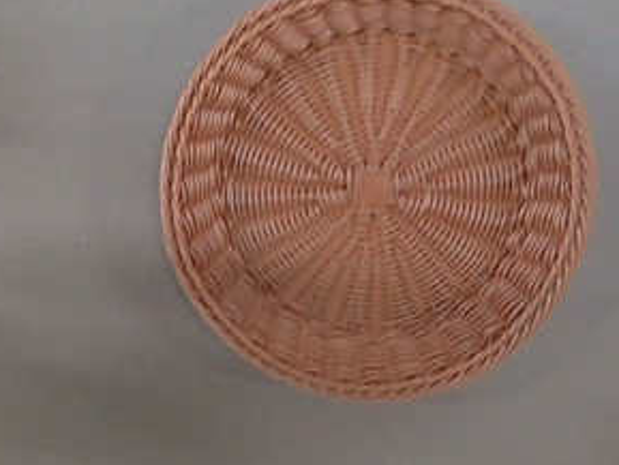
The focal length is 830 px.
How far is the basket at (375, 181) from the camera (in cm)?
56.0
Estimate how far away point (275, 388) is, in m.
0.659
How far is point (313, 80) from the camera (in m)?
0.593
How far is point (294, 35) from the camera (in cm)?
57.0
